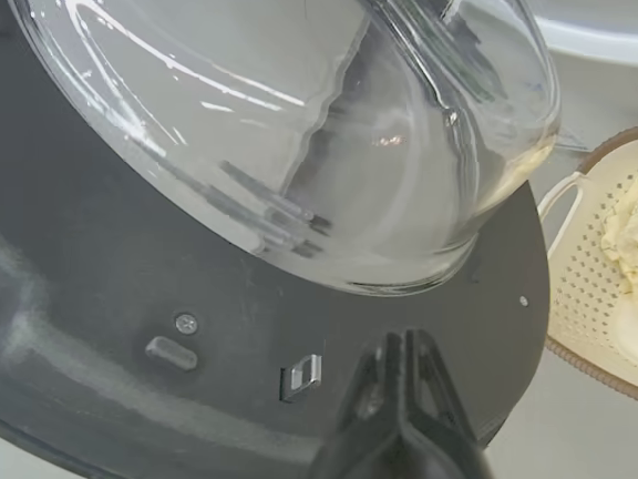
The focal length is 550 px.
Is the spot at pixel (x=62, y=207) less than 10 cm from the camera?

no

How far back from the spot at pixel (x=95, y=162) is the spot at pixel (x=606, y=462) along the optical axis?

Roughly 35.6 cm farther from the camera.

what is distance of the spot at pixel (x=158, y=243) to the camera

16.5 cm or so.

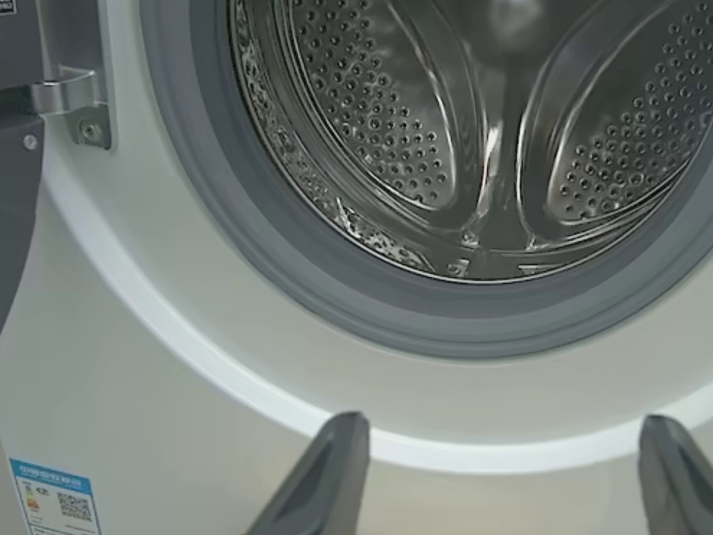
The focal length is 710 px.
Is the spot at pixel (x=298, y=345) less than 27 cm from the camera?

no

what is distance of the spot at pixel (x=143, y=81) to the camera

41.1 cm or so.

